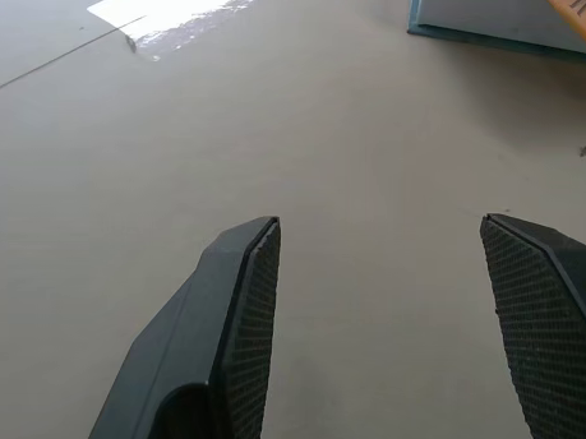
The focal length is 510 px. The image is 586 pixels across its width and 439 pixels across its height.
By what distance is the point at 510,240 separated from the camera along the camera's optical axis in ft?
0.286

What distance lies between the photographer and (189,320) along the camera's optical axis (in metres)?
0.068

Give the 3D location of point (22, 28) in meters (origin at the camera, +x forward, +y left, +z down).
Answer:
(0.210, 0.110, -0.078)

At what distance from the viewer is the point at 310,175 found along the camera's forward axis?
161mm

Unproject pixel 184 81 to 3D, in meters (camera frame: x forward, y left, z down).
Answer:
(0.191, 0.041, -0.052)

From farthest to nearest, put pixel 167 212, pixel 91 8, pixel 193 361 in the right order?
pixel 91 8 > pixel 167 212 > pixel 193 361

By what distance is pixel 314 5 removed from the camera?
0.217 meters

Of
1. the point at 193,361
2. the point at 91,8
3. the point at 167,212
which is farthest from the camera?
the point at 91,8

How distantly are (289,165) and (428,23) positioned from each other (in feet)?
0.319

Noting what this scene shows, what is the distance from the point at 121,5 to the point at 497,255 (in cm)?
19.5

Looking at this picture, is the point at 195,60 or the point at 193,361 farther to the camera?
the point at 195,60

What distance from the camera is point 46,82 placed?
7.55 inches

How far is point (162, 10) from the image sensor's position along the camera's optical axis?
0.217 meters

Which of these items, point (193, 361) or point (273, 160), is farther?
point (273, 160)

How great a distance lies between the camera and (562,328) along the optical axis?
0.220 ft

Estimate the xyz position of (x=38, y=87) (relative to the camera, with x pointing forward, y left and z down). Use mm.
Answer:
(190, 93, -49)

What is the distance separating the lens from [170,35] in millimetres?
207

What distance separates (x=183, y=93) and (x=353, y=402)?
0.129 metres

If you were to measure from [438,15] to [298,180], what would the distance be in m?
0.102

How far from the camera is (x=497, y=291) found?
93mm
